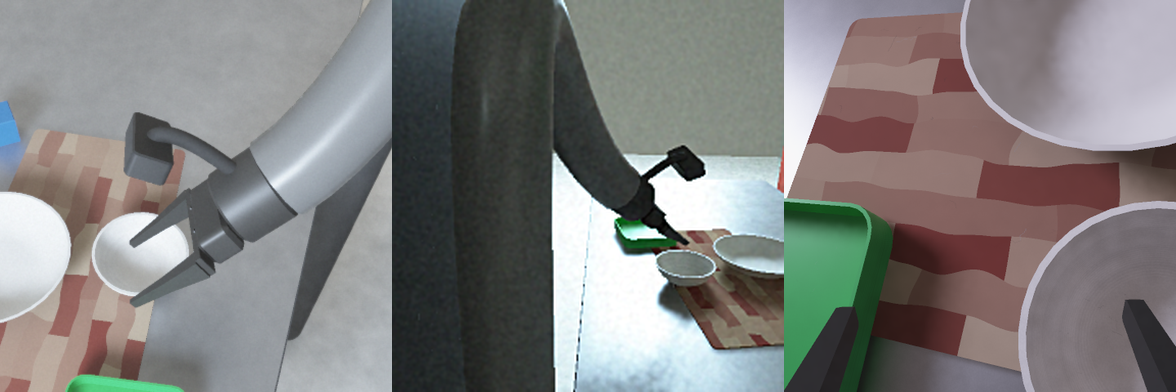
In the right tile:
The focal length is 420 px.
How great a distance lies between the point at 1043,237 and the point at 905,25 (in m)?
0.179

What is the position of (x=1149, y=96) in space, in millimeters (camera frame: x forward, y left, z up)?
(208, -85, 50)

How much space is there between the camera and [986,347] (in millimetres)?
195

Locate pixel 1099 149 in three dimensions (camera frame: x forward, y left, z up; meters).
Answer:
(0.176, -0.051, 0.020)

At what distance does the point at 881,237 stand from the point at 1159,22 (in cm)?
18.6

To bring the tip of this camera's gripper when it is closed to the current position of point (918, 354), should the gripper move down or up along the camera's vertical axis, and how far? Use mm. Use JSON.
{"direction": "down", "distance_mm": 44}

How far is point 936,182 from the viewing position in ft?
0.770

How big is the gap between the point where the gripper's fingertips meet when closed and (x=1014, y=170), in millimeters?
110

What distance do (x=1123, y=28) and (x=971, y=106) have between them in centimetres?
9.4

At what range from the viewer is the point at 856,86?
28.0cm

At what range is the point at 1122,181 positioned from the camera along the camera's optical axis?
0.660 feet

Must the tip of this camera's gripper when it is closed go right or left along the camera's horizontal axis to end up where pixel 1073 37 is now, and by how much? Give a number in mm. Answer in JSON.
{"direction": "right", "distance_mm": 50}

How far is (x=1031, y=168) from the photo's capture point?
21.9 centimetres

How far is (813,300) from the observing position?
23.0 cm

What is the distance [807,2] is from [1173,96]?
28.5cm

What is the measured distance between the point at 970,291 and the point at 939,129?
0.097m

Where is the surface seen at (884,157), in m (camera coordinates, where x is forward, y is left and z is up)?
(0.253, 0.057, 0.023)

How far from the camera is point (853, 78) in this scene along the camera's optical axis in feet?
0.933

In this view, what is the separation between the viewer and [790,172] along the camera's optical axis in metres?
0.276

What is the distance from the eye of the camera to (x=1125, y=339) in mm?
173

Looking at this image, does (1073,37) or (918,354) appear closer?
(918,354)

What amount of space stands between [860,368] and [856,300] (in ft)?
0.115
